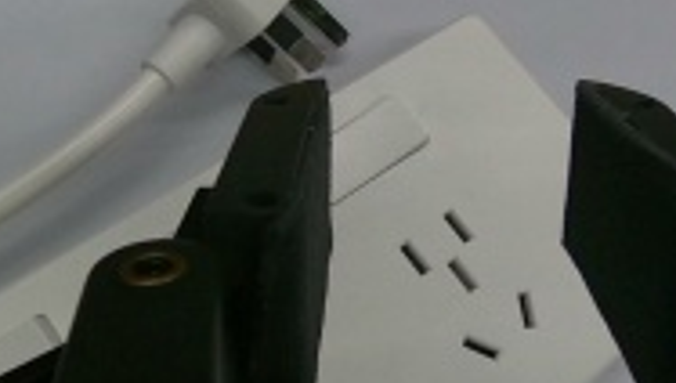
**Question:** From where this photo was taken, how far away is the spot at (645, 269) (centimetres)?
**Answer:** 8.9 centimetres

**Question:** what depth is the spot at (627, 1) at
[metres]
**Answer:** 0.236 metres

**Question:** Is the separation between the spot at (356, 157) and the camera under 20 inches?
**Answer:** Yes

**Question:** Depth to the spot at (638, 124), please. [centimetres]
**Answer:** 9.2 centimetres

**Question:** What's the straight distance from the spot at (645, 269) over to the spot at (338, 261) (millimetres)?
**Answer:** 86 millimetres

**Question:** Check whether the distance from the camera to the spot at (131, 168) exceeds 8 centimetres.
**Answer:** Yes

